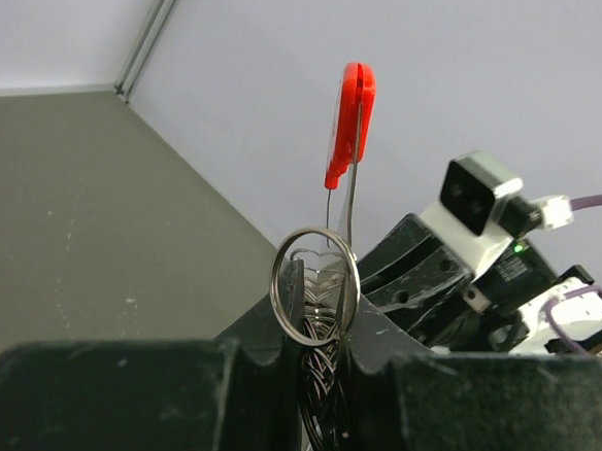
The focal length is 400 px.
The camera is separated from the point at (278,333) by 0.085 meters.
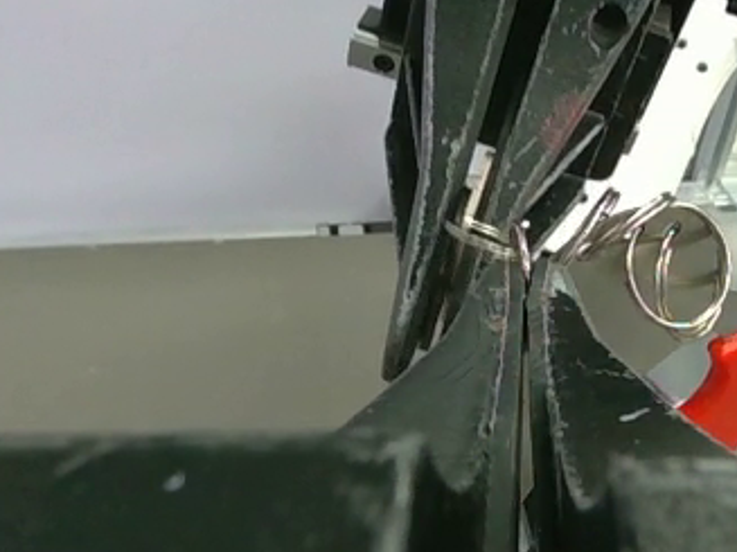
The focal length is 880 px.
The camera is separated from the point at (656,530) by 0.032 meters.
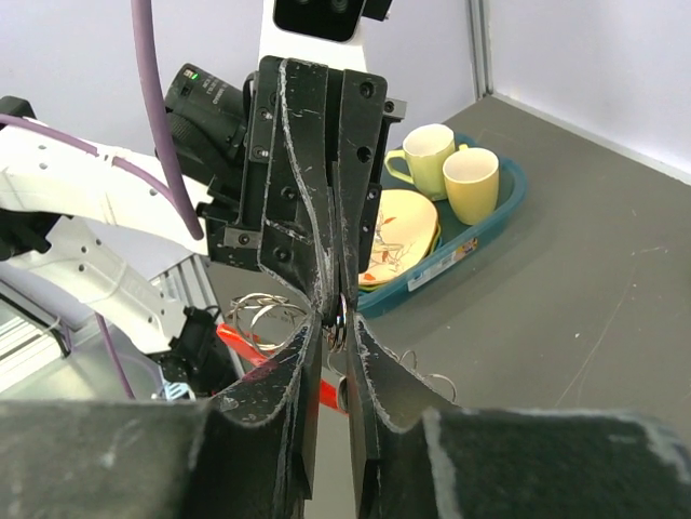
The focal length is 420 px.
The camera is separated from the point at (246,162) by 0.214 meters.
